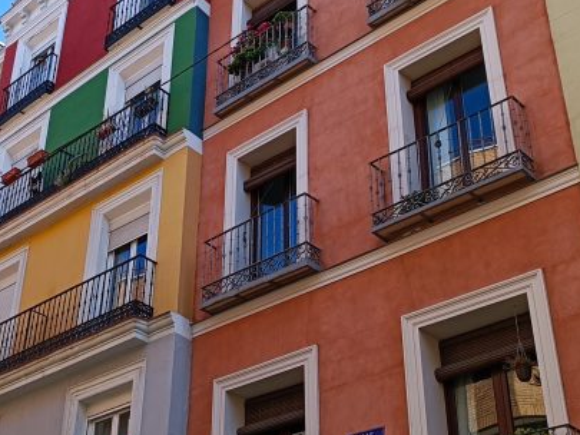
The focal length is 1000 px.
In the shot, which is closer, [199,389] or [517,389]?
[517,389]

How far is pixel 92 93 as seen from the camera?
59.8 feet

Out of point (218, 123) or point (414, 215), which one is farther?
point (218, 123)

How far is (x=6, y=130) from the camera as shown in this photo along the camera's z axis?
19882 mm

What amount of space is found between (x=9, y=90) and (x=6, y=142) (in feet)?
4.81

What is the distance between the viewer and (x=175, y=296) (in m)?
13.6

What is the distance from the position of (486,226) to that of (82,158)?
27.9 ft

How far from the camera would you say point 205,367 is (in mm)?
12928

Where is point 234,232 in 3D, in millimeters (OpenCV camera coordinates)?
(-778, 208, 13744)

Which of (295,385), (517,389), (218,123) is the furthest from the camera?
(218,123)

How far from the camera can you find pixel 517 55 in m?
11.7

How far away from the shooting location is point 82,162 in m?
17.0

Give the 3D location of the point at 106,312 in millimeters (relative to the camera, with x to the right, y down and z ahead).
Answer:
(-2634, 1369, 14108)

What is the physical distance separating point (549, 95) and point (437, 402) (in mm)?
3514

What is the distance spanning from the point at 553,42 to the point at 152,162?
6.52m

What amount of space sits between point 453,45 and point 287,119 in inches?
105

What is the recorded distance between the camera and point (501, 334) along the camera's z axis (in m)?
10.5

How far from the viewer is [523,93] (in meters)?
11.3

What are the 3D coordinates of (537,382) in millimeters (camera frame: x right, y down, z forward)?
(2391, 1612, 9979)

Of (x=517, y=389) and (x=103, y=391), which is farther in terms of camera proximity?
(x=103, y=391)

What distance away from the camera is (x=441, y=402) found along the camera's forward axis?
1051 centimetres

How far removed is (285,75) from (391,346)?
4970 millimetres

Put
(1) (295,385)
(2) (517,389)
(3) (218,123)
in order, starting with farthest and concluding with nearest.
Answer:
(3) (218,123) → (1) (295,385) → (2) (517,389)
